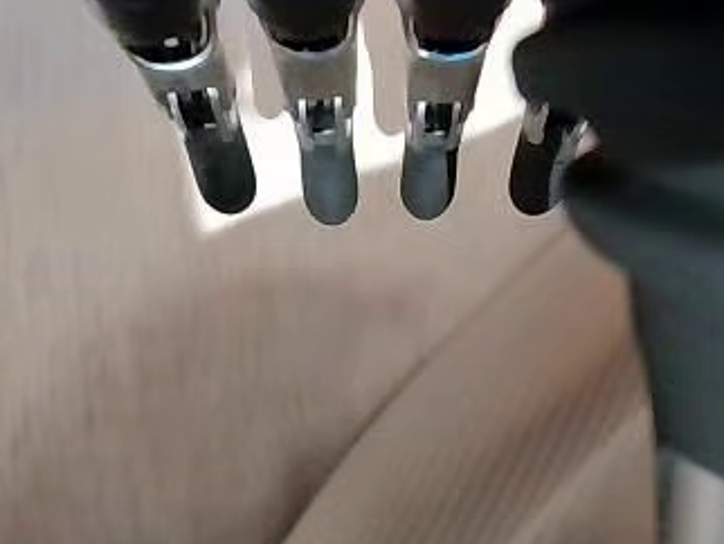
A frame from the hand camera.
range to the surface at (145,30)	10.8 centimeters
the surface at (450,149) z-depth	18.4 centimeters
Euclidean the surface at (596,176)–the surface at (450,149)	11.9 centimeters
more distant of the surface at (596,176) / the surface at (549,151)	The surface at (549,151)
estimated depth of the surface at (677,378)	6.9 centimeters
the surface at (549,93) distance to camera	6.7 centimeters
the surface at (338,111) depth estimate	16.9 centimeters
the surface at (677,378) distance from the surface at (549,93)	3.0 centimeters
